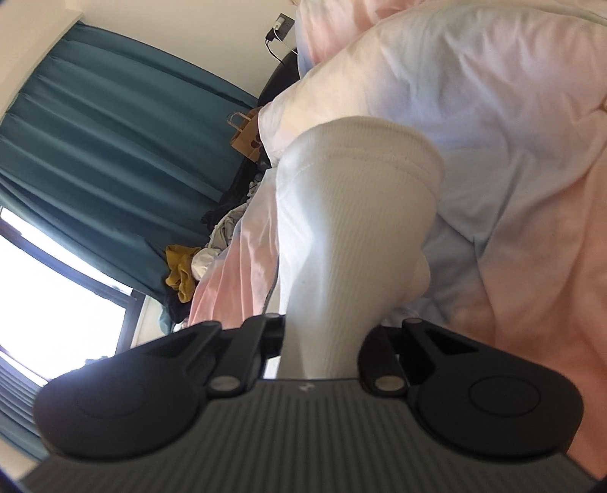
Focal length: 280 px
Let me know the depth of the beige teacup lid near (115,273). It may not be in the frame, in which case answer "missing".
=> missing
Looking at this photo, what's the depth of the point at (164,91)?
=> 1.56 m
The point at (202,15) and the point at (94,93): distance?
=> 0.89 m
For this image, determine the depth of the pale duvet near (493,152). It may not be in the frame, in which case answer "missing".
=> 0.18 m
